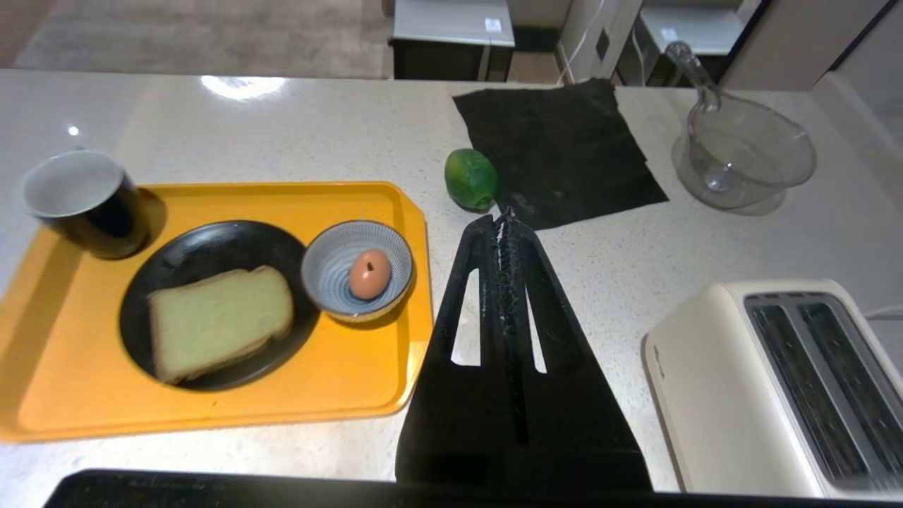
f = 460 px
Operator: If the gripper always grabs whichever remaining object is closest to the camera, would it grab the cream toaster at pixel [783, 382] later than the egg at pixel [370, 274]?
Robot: No
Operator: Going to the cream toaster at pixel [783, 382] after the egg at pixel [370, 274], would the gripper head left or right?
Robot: Right
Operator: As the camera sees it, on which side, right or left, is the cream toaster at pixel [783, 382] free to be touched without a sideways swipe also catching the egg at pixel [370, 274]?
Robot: Right
